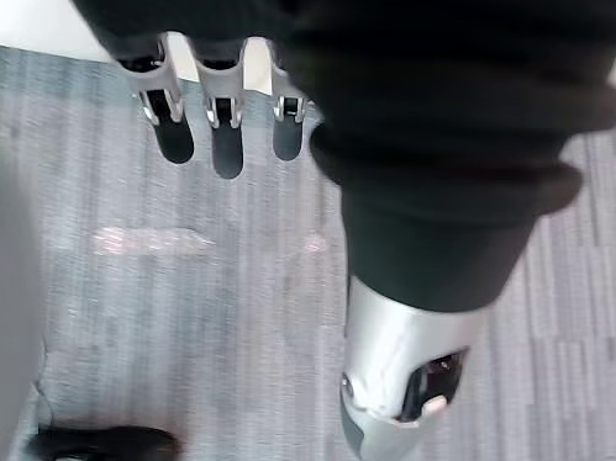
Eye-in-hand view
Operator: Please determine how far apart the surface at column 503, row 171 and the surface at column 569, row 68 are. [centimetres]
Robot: 2.3 cm
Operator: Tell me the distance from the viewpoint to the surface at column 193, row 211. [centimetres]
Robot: 58.6 cm
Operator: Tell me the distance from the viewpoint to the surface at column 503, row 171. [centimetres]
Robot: 9.0 cm
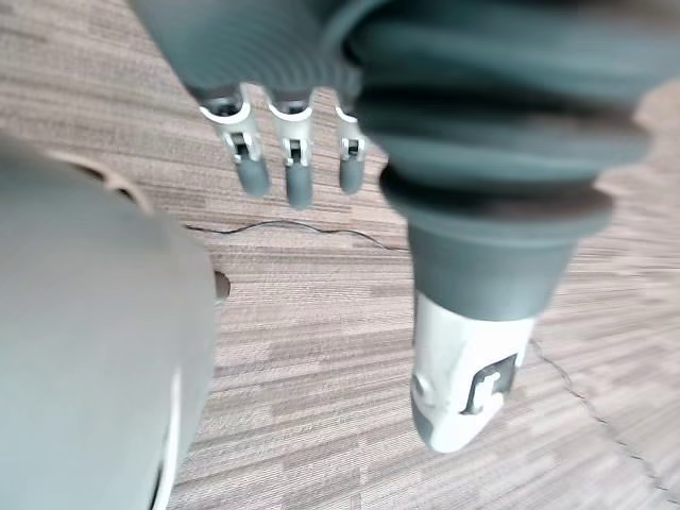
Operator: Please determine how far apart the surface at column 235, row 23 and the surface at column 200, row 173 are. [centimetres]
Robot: 55.5 cm
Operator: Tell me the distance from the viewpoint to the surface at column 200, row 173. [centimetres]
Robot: 55.5 cm
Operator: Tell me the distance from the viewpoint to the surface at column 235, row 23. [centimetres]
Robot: 6.3 cm
